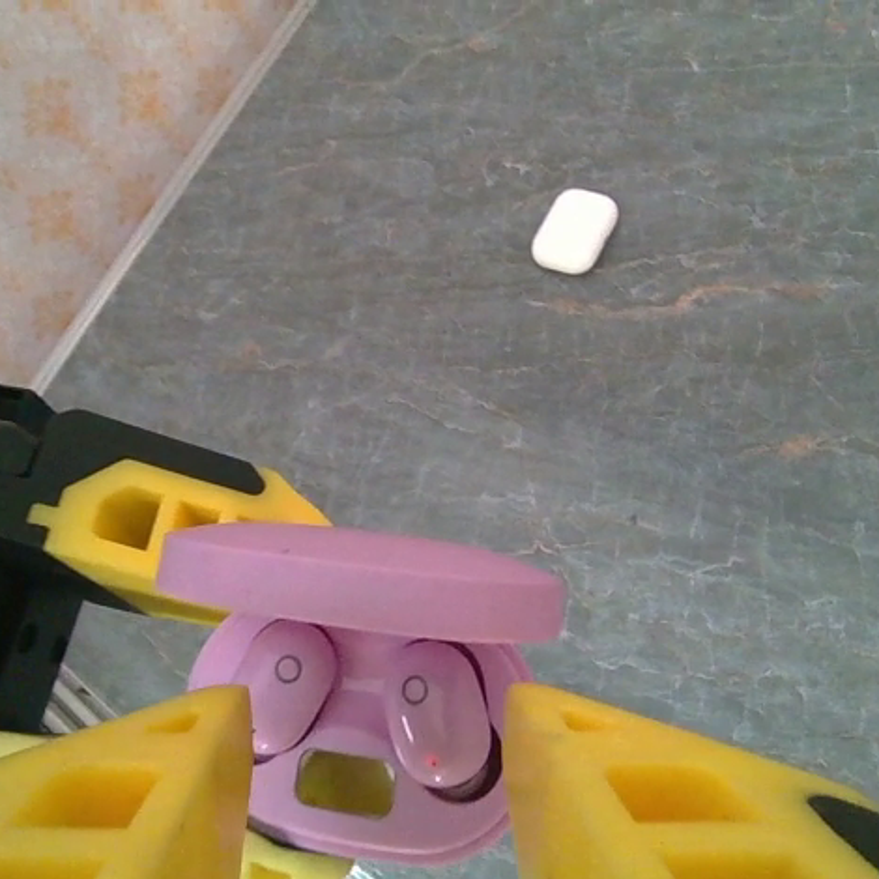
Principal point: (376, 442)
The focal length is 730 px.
Operator: quick one: x, y, z of the pink earbud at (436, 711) from the camera in meters? axes x right, y down, z forward.
Robot: [0.009, 0.040, 0.108]
